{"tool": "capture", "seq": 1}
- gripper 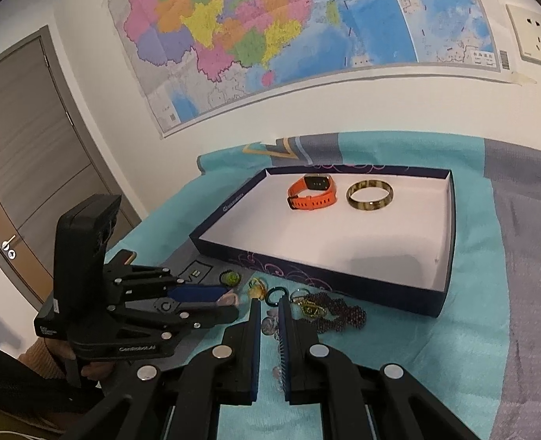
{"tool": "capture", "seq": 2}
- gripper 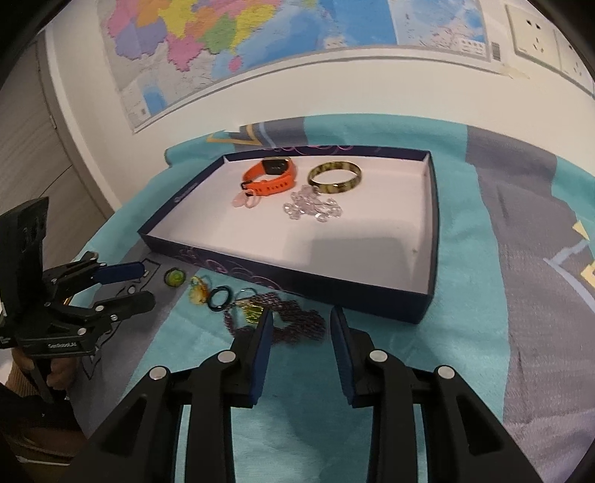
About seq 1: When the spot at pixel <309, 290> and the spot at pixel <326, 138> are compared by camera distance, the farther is the spot at pixel <326, 138>.
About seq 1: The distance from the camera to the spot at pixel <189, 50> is 460 millimetres.
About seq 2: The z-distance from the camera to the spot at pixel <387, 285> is 144 millimetres.
